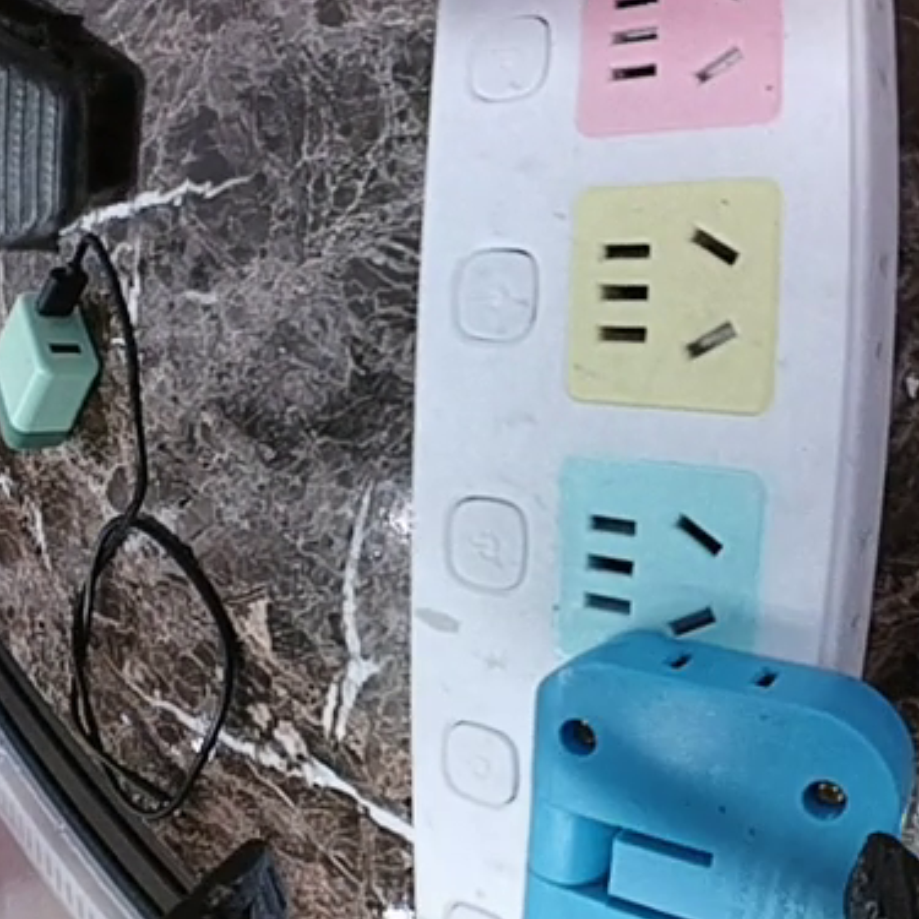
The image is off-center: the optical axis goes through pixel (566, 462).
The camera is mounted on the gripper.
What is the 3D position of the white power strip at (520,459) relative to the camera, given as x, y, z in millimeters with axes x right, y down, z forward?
(-7, 0, 136)
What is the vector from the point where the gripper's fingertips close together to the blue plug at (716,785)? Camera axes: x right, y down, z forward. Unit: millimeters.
(20, -9, 11)
